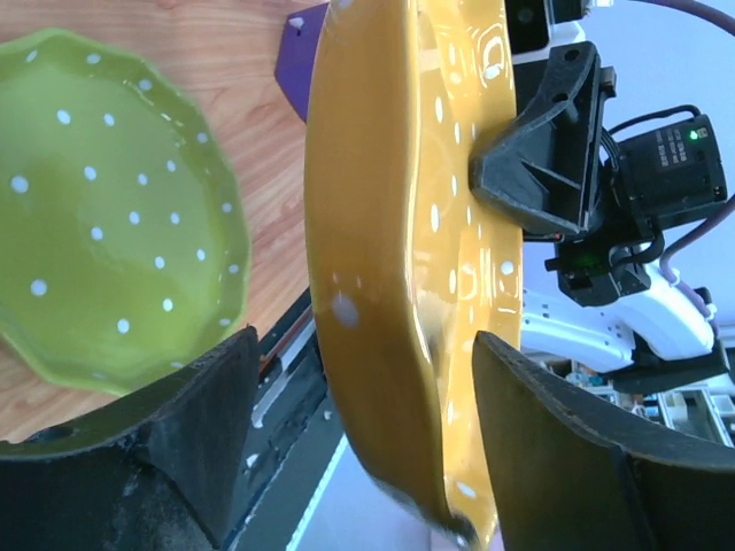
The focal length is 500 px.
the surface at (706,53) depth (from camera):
61.8cm
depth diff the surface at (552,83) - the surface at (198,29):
-14.0cm
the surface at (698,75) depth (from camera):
63.4cm
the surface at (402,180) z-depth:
9.2cm
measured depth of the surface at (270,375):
40.3cm
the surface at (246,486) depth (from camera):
35.3cm
